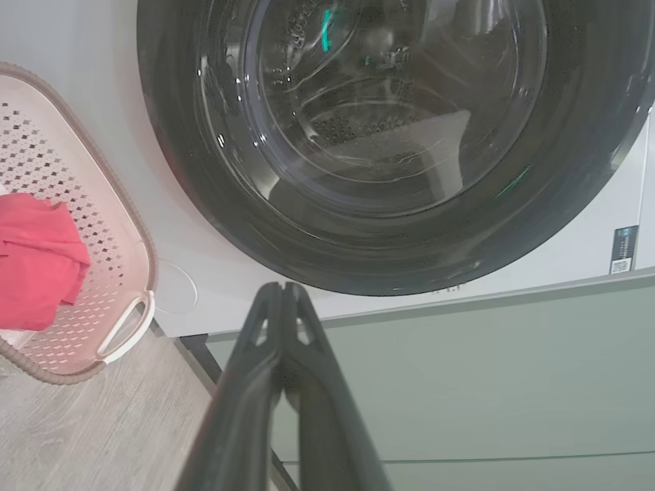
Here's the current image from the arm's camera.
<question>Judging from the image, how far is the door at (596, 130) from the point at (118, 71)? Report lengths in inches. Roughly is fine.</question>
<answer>My estimate is 20 in.</answer>
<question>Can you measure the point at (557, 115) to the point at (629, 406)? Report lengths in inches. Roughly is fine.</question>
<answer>The distance is about 22 in.</answer>
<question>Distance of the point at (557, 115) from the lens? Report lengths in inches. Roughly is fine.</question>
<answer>It's 16 in away.</answer>
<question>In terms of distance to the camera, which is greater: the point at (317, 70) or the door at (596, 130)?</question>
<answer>That would be the point at (317, 70).</answer>
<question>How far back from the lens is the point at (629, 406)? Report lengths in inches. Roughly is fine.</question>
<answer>Its depth is about 26 in.</answer>
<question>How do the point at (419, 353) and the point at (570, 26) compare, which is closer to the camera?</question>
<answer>That would be the point at (570, 26).</answer>
